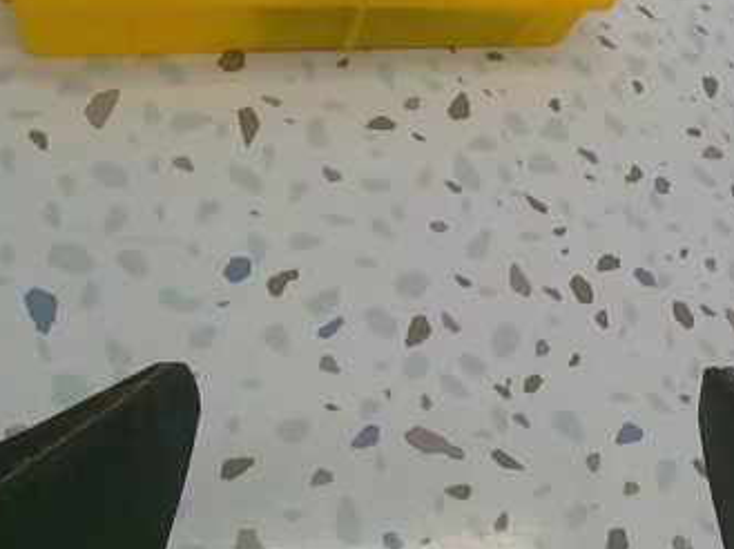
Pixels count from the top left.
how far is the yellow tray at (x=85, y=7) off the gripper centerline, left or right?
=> 7.2 inches to the left
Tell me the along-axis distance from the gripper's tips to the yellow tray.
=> 10.8 inches
